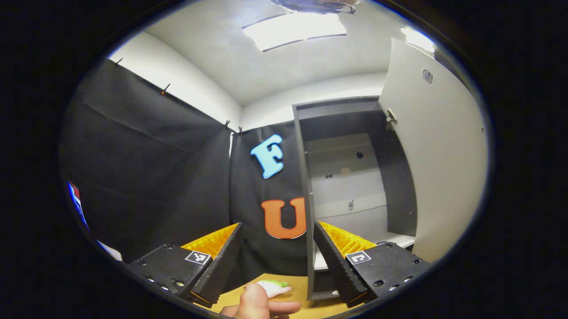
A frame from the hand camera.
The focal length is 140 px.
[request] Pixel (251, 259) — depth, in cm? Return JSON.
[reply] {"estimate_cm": 74.4}
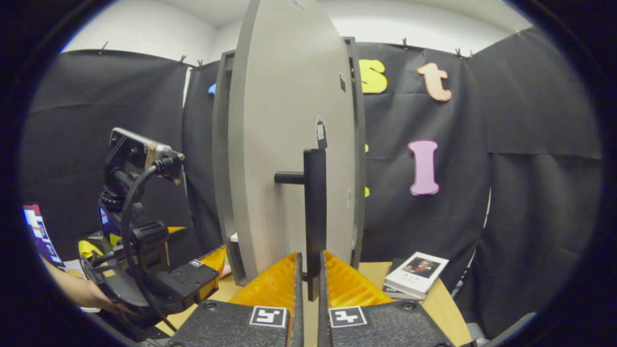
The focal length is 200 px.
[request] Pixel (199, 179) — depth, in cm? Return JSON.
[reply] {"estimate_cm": 101.4}
